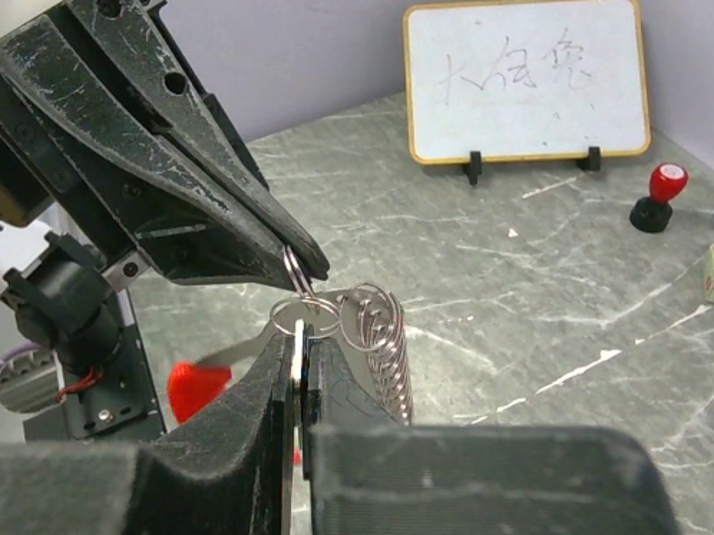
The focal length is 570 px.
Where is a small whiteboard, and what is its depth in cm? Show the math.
Position in the image: (522, 79)
Edges: (408, 86), (644, 73)
Size in the image = sqrt((644 - 408)**2 + (86 - 73)**2) = 236 px
True size ~ 29.8 cm
Distance = focal length * true size / size in the image = 570 * 29.8 / 236 = 72.0 cm
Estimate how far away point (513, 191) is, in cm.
70.3
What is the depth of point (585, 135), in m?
0.703
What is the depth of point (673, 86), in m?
0.733
